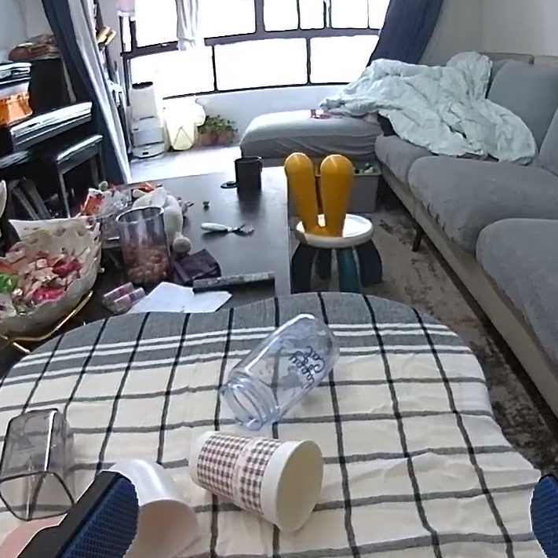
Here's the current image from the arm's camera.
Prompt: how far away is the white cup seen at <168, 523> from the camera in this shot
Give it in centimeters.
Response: 31.7 centimeters.

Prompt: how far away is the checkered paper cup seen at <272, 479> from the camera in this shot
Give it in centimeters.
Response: 32.5 centimeters.

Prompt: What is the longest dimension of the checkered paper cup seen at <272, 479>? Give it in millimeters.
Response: 103 millimeters.

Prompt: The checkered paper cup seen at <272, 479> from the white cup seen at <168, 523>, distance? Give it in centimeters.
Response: 8.5 centimeters.

